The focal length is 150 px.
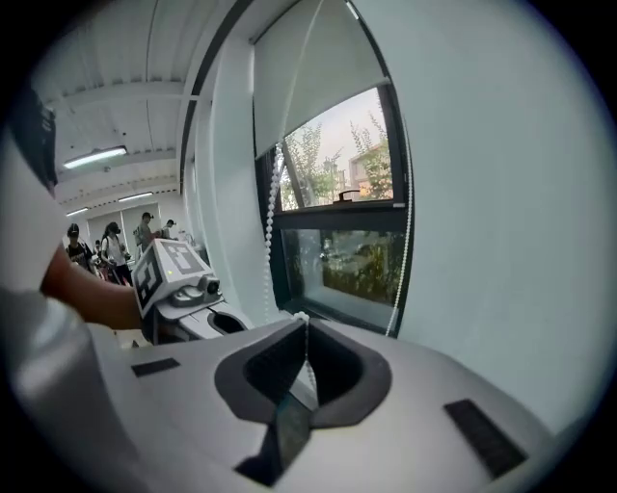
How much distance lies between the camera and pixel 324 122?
1.933 feet

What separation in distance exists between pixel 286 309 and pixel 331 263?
1.494 ft

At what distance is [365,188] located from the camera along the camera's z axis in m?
0.593

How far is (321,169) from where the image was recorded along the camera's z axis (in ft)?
2.329

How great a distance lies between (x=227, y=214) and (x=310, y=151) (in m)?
0.560

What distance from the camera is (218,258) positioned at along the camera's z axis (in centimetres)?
131.9

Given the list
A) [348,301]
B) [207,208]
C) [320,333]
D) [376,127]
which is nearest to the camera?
[320,333]

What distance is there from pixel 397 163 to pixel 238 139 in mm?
798

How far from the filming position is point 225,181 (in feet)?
2.129

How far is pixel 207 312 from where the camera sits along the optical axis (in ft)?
0.458

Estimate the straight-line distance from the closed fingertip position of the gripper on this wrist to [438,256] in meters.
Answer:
0.151

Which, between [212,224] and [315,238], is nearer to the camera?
[315,238]

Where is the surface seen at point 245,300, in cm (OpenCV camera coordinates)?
(-39.0, 32.0, 80.4)

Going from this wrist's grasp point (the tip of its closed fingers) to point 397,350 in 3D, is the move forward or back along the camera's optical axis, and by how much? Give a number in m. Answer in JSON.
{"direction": "back", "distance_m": 0.050}

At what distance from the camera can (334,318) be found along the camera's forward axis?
0.808 metres

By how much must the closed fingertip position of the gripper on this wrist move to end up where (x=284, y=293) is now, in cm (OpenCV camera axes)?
(-17.3, 27.1, 89.5)

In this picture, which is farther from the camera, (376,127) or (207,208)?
(207,208)

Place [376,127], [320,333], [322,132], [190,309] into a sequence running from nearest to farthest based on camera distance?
1. [320,333]
2. [190,309]
3. [376,127]
4. [322,132]

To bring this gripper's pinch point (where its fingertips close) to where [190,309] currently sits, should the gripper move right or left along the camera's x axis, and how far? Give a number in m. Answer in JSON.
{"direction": "left", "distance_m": 0.121}

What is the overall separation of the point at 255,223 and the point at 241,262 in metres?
0.235

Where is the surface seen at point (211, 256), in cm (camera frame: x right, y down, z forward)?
(-99.6, 8.8, 130.4)

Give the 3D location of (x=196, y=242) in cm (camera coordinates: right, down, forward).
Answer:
(-222.1, -11.2, 240.8)

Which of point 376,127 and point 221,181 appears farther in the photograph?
point 221,181

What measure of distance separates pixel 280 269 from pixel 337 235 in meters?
0.453

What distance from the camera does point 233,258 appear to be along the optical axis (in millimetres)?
739

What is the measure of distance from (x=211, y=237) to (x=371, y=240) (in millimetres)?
1422

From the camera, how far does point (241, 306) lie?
78.9cm
